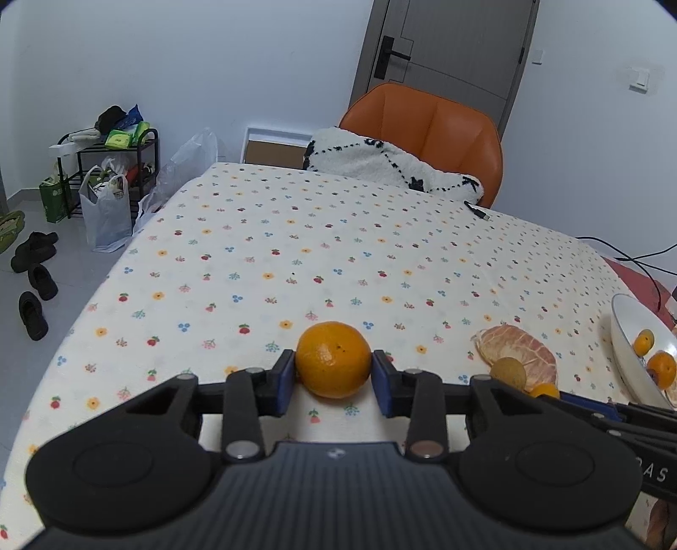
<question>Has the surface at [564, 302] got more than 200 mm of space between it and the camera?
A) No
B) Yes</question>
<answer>B) Yes</answer>
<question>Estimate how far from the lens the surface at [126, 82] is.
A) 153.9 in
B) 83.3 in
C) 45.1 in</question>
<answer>C) 45.1 in</answer>
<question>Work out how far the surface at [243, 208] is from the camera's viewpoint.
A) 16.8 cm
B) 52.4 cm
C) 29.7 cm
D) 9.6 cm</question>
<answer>C) 29.7 cm</answer>
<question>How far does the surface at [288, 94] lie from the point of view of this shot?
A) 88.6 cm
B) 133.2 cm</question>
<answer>B) 133.2 cm</answer>
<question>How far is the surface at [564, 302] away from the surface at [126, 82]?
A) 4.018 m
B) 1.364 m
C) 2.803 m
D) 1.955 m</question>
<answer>D) 1.955 m</answer>
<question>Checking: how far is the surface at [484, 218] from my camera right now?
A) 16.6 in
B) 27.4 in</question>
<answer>A) 16.6 in</answer>
